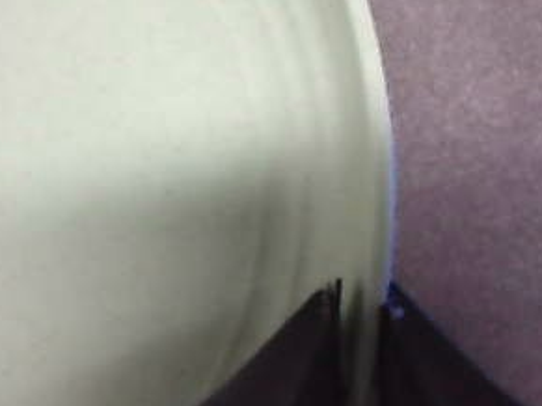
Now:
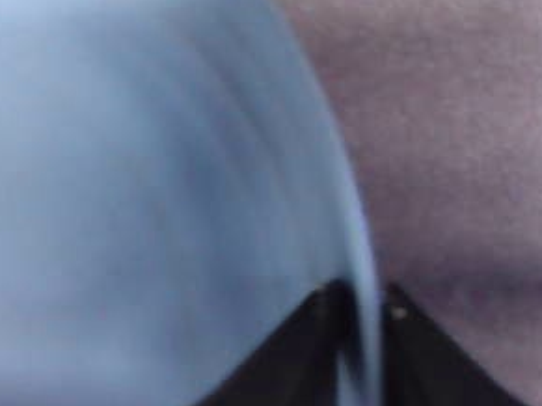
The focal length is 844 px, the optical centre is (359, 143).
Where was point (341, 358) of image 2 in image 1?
moved
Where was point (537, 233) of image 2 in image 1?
out of view
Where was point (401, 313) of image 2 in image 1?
on the gripper
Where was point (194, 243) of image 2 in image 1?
out of view
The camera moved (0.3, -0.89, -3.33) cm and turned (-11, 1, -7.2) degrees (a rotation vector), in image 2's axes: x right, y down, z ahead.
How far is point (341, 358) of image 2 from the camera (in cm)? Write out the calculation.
Same point in image 1: it moved, so can't triangulate
Depth ~ 13.6 cm
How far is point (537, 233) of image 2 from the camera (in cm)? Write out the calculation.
Same point in image 1: out of view, so can't triangulate
Depth ~ 25.1 cm
